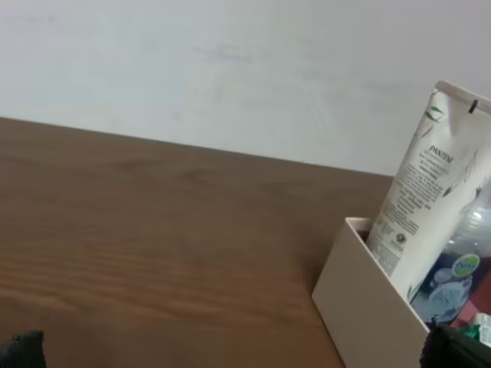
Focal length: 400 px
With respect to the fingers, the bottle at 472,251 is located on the right.
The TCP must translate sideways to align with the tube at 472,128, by 6.0 inches right.
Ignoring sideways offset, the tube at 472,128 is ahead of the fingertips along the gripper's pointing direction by 6.7 inches.
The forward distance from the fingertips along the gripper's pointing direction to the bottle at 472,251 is 7.7 inches.
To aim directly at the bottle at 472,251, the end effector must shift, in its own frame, down.
